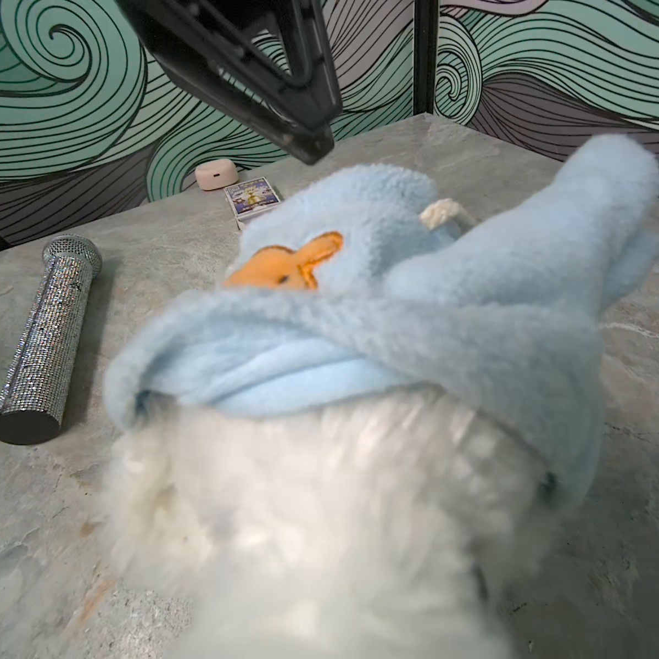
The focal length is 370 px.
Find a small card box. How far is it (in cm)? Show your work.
Position in the image: (253, 197)
Edges: (231, 209), (274, 188)
Apparent size = √((274 − 231)² + (209 − 188)²) = 48 px
Real size ≈ 6.4 cm
Distance = focal length × real size ÷ apparent size = 370 × 6.4 ÷ 48 = 49.3 cm
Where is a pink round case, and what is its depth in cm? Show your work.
Position in the image: (214, 173)
Edges: (195, 180), (236, 169)
Apparent size = √((236 − 195)² + (180 − 169)²) = 42 px
Real size ≈ 6.1 cm
Distance = focal length × real size ÷ apparent size = 370 × 6.1 ÷ 42 = 53.7 cm
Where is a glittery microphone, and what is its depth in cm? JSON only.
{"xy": [45, 342], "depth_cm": 29.7}
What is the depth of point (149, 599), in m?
0.202
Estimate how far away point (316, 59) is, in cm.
12.1
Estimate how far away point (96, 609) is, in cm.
20.1
